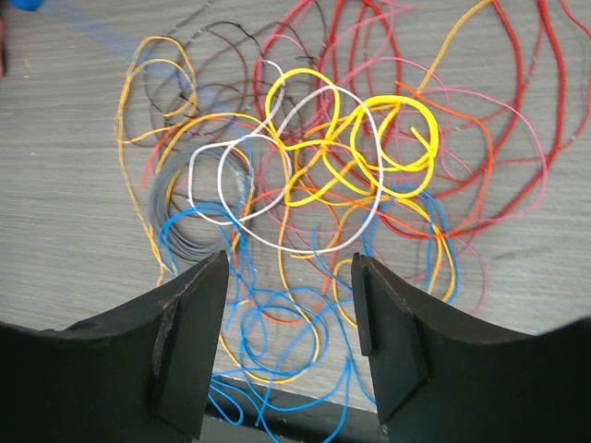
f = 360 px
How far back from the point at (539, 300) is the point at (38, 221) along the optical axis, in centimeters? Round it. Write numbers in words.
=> seventeen centimetres
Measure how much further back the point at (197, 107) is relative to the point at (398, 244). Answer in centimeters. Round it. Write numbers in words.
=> six centimetres
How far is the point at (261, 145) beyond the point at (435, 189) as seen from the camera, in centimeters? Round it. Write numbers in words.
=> five centimetres
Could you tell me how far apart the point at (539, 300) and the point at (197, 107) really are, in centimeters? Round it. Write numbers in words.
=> thirty-six centimetres
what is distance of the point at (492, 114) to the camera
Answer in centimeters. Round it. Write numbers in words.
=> twenty-nine centimetres
